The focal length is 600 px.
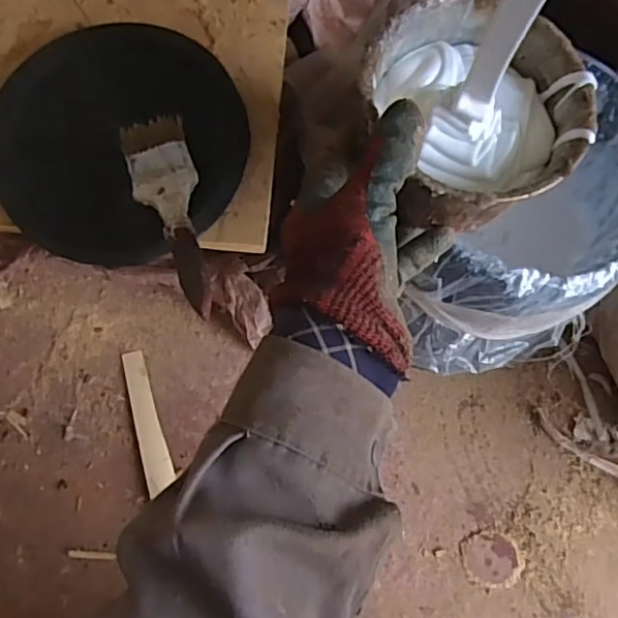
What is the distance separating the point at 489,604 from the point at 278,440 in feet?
1.743

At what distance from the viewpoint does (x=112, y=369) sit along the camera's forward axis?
0.726 meters

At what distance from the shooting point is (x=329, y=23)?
0.633 meters

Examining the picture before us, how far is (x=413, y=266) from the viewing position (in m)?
0.399

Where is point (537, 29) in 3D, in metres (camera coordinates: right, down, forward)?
(0.146, -0.179, 0.390)

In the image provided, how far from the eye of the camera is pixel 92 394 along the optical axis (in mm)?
718

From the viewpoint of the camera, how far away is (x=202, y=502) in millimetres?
263

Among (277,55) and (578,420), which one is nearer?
(277,55)

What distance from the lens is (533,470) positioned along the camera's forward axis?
0.725 metres

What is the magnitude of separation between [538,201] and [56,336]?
0.575 m

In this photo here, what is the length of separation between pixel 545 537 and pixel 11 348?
678 millimetres

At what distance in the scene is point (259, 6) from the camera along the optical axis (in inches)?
21.94

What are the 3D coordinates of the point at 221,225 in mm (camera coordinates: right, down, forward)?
(-73, -69, 495)

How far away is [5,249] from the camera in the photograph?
733 millimetres

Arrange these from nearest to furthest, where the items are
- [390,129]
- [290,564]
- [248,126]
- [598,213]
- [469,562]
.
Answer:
[290,564], [390,129], [248,126], [598,213], [469,562]

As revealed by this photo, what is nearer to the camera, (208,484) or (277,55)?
(208,484)

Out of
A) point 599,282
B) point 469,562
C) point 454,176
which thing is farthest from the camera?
point 469,562

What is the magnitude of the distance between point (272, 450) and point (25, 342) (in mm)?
565

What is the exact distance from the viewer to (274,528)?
0.852 ft

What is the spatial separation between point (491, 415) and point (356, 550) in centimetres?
50.5

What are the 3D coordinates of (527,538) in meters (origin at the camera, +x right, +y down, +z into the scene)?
(0.252, 0.266, 0.703)

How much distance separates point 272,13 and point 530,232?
0.324 m

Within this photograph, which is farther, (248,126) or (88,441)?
(88,441)
